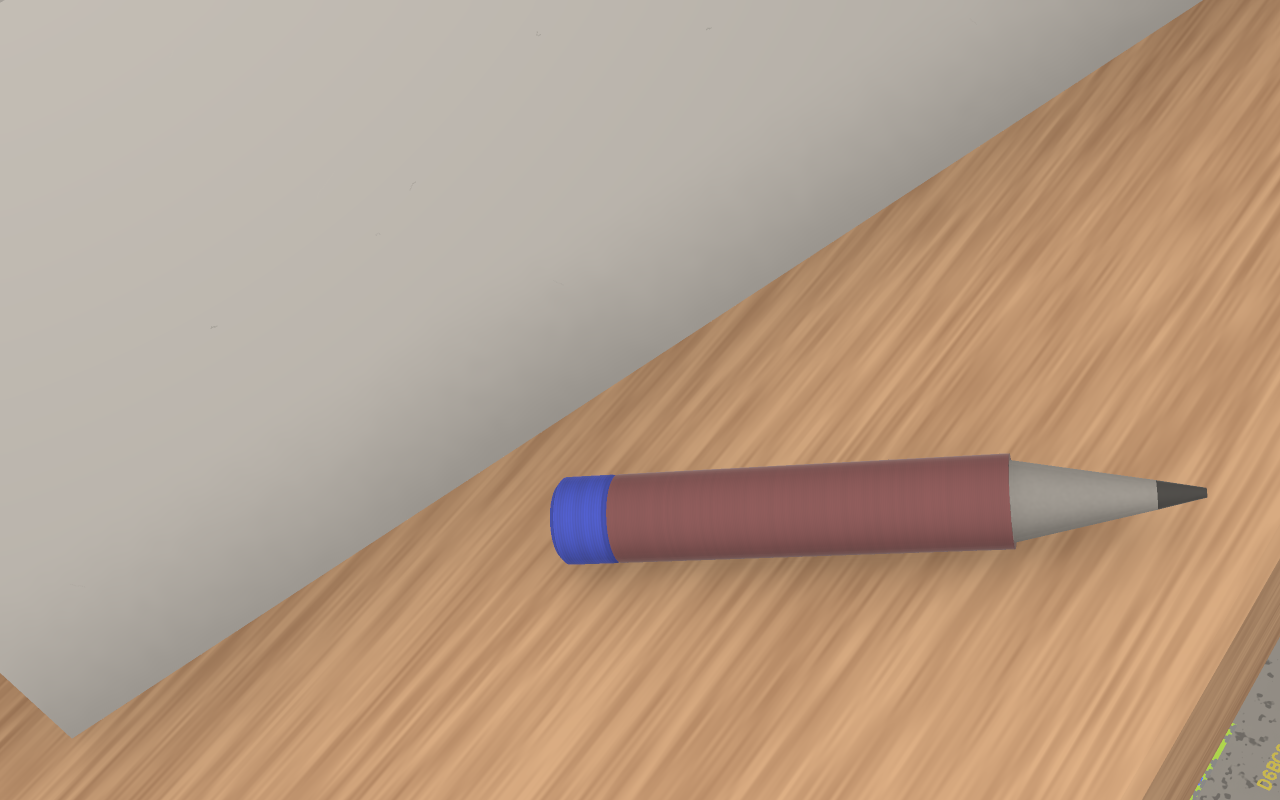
Prompt: Check: pixel (81, 132) nearer than 6 in to camera?
Response: No

Prompt: Check: pixel (29, 253) nearer than 5 in to camera?
Response: No

Prompt: Check: the marker @ (840, 508) nearer than 5.9 in to camera?
Response: No

Prompt: Check: pixel (447, 641) nearer than 23 in to camera?
Response: Yes

Prompt: Check: pixel (159, 614) nearer than 6 in to camera?
Response: No

Prompt: Check: pixel (756, 714) nearer than 4 in to camera?
Response: No

Prompt: Measure the straight-line distance from pixel (491, 668) to the marker @ (840, 508).
Response: 2.6 in

